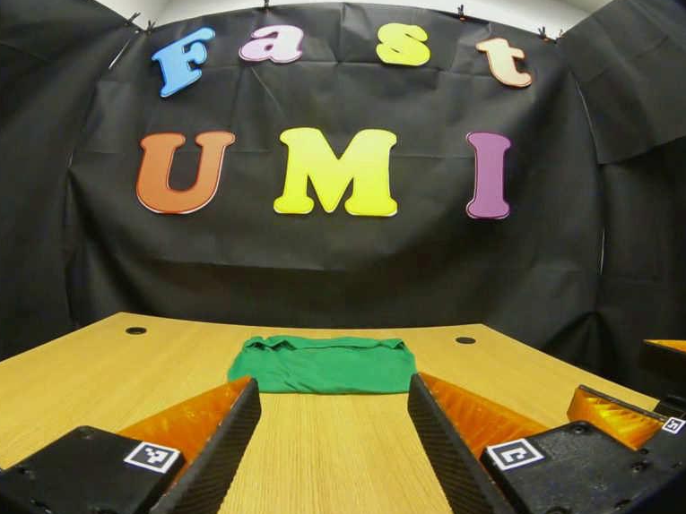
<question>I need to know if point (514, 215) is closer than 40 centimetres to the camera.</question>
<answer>no</answer>
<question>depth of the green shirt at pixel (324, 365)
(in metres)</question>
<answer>Close to 0.510 metres.</answer>
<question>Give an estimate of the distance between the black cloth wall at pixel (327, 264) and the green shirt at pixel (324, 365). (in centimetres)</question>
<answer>Looks like 32.0 centimetres.</answer>
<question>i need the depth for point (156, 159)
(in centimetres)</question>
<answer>Depth: 67.6 centimetres.</answer>
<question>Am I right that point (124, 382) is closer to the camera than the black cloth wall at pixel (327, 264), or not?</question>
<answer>yes</answer>
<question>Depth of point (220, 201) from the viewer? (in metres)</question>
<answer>Estimated at 0.713 metres.</answer>
